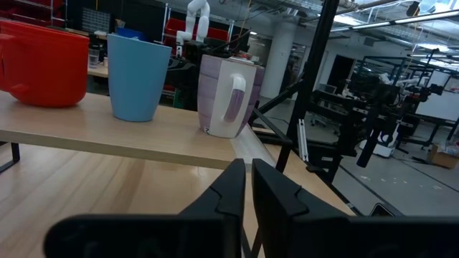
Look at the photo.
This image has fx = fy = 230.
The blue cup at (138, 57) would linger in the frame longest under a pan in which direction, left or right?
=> left
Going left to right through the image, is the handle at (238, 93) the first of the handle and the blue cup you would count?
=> no
